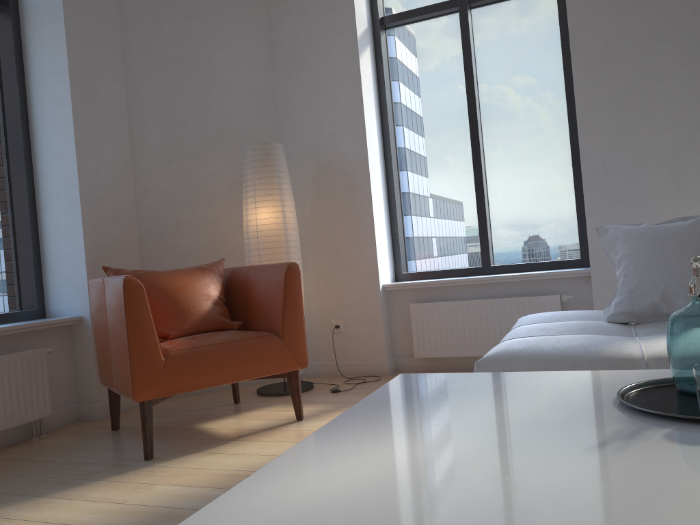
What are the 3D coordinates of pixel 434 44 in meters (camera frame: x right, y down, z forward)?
(0.60, -1.54, 4.30)

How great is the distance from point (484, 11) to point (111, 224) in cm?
284

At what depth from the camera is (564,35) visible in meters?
3.86

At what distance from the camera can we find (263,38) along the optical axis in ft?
13.9

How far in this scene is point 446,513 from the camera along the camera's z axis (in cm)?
73

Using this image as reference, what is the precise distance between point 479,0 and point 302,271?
2192mm

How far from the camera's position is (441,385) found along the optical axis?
4.76 ft

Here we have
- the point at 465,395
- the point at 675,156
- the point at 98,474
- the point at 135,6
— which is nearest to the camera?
the point at 465,395

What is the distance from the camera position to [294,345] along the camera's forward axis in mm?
2987

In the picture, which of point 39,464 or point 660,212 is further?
point 660,212

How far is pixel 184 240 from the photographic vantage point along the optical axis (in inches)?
157

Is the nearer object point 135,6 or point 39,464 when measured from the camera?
point 39,464

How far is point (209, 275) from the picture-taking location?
3221 mm

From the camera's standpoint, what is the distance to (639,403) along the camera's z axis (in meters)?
1.13

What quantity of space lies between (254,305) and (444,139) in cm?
196

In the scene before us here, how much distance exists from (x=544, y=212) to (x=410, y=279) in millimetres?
1011

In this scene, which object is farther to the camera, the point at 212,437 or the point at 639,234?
the point at 212,437

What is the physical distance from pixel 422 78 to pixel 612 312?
2494 mm

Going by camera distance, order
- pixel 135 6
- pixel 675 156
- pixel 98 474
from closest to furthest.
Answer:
pixel 98 474
pixel 675 156
pixel 135 6

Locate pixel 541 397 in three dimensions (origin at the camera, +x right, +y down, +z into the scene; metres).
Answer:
(0.40, 0.28, 1.25)

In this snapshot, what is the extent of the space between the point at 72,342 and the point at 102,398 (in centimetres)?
37

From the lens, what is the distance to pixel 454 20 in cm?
424

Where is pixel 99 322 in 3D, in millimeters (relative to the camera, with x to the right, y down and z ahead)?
(-1221, 291, 2953)
